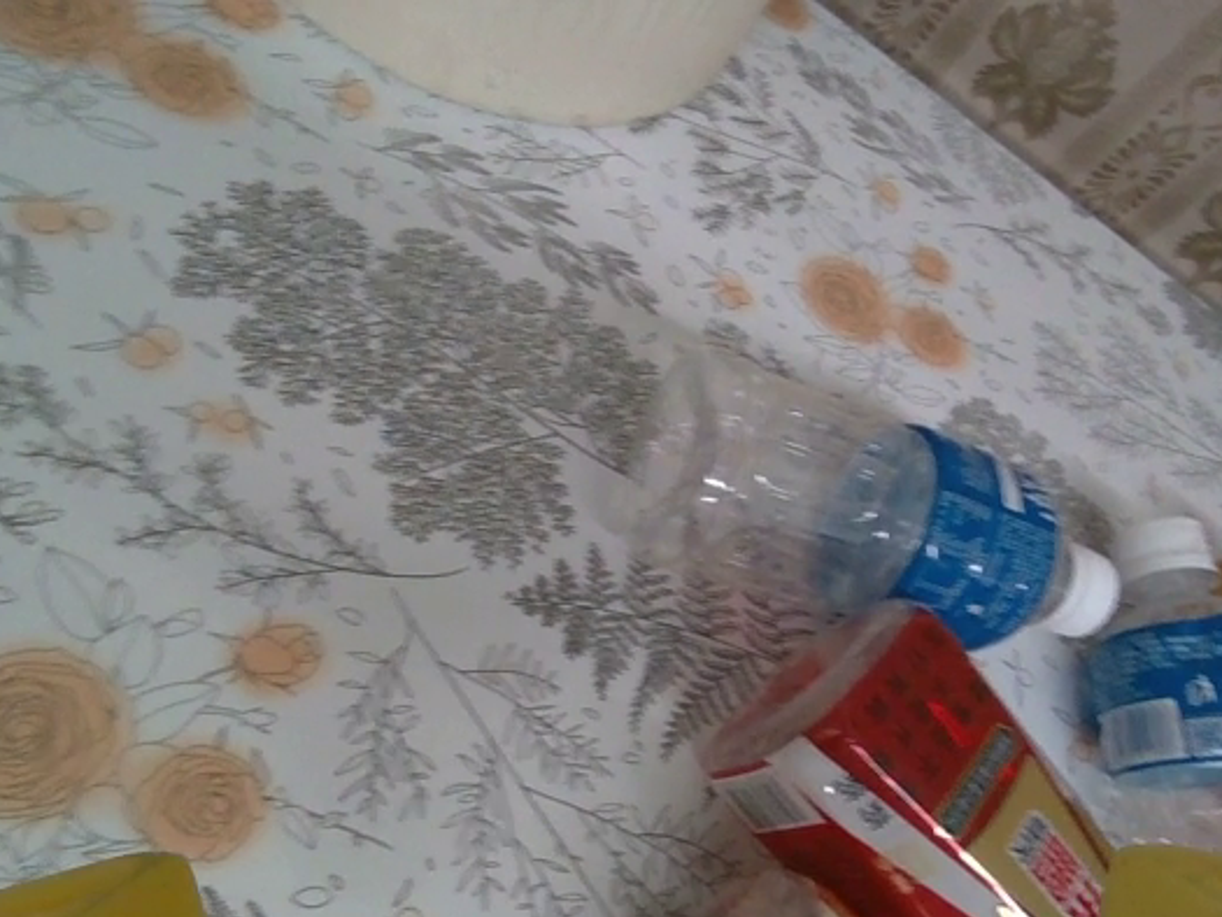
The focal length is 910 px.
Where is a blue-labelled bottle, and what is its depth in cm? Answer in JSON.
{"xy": [778, 487], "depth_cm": 23.7}
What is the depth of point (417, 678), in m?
0.243
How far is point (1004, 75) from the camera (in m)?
0.450
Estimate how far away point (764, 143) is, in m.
0.373
